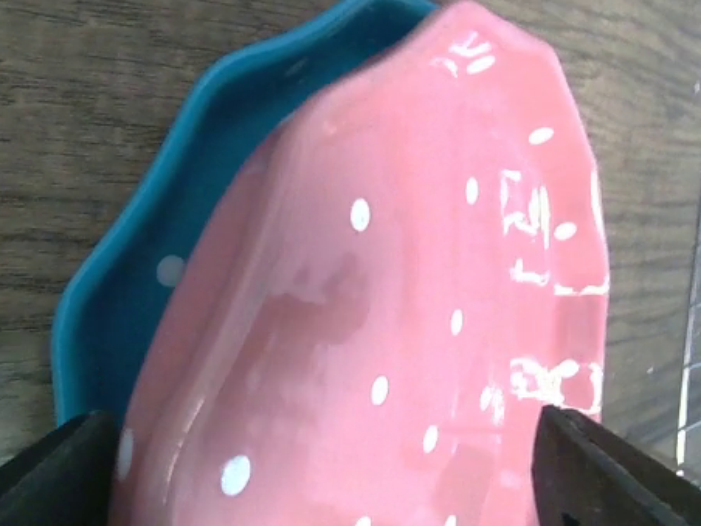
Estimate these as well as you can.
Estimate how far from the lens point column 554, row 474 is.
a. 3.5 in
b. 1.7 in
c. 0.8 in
a
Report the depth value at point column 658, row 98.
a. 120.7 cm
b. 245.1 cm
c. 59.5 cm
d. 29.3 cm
d
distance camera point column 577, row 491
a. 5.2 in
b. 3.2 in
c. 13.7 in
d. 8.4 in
b
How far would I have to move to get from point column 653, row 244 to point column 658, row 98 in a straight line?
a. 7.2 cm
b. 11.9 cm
a
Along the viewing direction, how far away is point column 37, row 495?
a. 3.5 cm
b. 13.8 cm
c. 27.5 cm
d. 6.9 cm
d
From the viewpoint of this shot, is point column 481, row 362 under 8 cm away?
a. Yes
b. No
b
